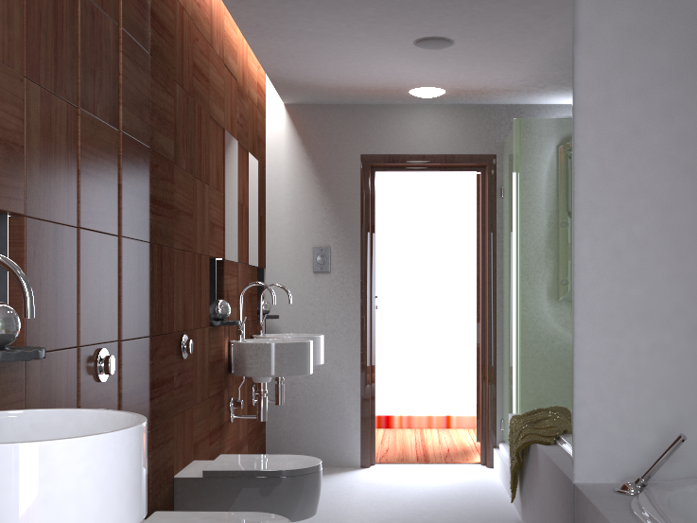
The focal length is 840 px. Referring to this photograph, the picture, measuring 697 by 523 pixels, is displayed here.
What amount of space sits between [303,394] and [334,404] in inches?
4.4

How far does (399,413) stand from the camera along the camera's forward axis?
282 cm

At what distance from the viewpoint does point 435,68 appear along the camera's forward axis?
2.86 metres

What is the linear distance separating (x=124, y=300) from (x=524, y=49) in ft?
5.09

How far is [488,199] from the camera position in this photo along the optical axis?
283cm

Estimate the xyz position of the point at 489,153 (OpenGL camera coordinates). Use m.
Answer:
(0.48, 0.37, -2.84)

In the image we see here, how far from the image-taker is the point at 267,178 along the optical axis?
2883mm

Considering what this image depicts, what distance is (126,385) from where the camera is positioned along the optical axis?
8.61ft

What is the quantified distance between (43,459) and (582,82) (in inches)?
86.8

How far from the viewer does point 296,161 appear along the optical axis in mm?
2879

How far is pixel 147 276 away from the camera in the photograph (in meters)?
2.85

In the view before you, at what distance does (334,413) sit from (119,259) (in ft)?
2.83

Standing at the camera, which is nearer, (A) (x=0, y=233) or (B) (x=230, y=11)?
(A) (x=0, y=233)

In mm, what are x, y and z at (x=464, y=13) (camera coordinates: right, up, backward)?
(396, 840, -2865)

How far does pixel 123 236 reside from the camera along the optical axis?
263 cm

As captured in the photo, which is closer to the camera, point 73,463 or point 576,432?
point 73,463

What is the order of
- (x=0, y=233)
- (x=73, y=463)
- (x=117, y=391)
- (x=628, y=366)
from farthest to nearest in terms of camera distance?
(x=628, y=366), (x=117, y=391), (x=0, y=233), (x=73, y=463)

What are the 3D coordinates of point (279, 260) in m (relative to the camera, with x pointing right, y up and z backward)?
(-0.23, 0.00, -2.87)

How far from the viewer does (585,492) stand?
8.72 feet

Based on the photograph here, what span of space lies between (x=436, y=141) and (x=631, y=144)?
667 mm

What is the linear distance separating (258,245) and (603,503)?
140 cm

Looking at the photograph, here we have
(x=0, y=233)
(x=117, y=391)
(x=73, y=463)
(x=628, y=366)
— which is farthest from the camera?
(x=628, y=366)

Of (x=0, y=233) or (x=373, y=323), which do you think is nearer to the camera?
(x=0, y=233)
